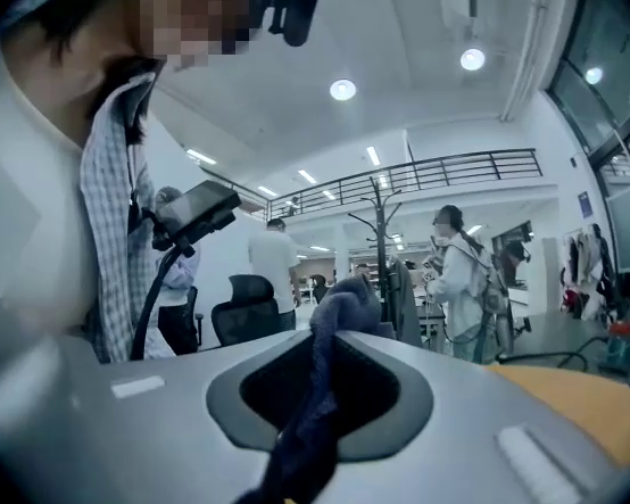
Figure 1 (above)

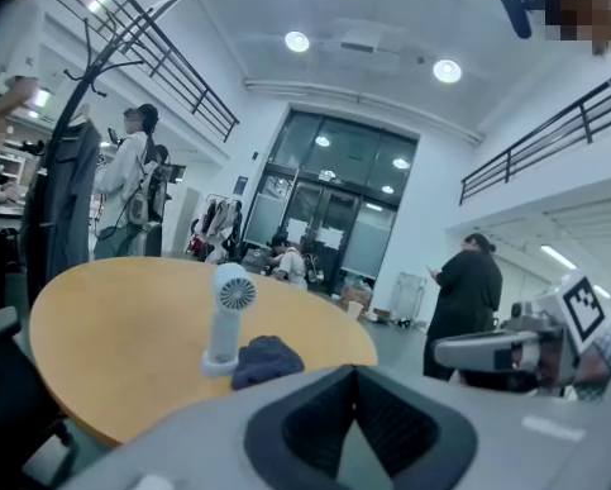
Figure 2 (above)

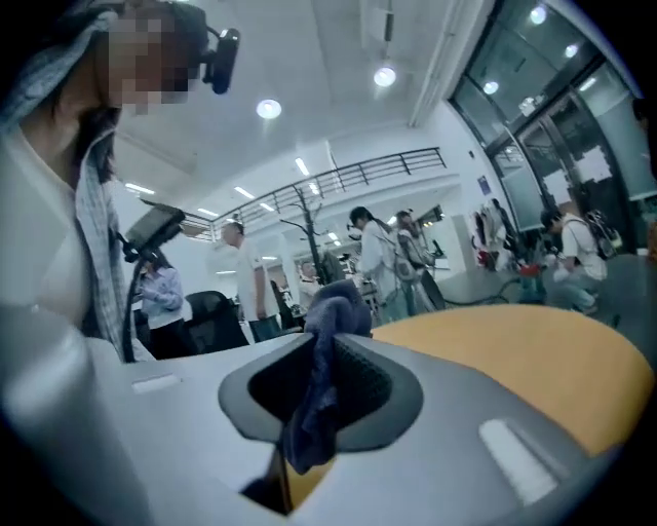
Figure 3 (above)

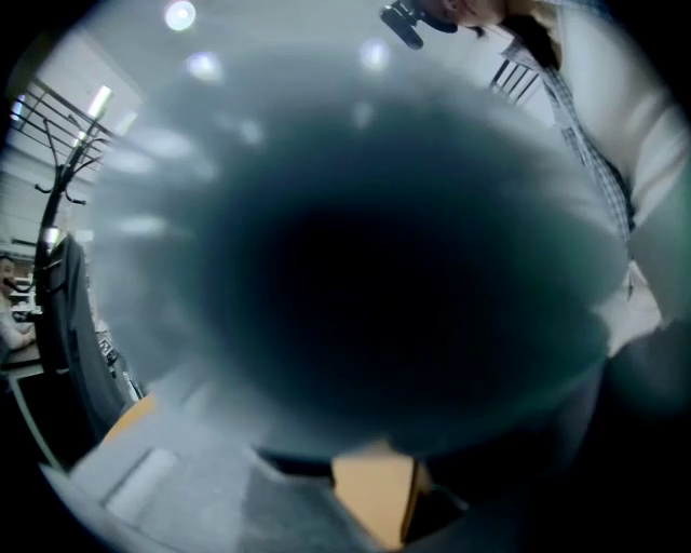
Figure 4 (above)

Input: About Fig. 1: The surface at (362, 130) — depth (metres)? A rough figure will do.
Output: Roughly 2.3 metres from the viewpoint.
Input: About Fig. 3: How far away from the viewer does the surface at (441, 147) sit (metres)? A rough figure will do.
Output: Roughly 1.9 metres.
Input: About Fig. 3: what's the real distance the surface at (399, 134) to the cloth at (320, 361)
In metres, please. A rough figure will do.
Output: I get 3.4 metres.
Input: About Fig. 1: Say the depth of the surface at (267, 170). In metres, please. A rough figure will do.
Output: The depth is 3.3 metres.
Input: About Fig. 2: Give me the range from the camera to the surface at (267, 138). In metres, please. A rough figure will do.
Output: Approximately 2.7 metres.
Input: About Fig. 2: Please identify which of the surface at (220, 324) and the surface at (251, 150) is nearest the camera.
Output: The surface at (220, 324) is closer.
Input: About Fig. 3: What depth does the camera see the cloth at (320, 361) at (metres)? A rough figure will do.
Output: Estimated at 0.1 metres.
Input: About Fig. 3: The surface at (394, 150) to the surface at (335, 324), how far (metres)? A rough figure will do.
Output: About 3.1 metres.
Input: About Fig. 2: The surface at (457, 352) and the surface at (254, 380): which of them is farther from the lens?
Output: The surface at (254, 380), I'd say.
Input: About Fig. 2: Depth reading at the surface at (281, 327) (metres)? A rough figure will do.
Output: The camera is 0.4 metres from the surface at (281, 327).
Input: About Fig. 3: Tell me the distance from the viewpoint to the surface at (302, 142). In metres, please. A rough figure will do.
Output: The surface at (302, 142) sits about 2.3 metres away.
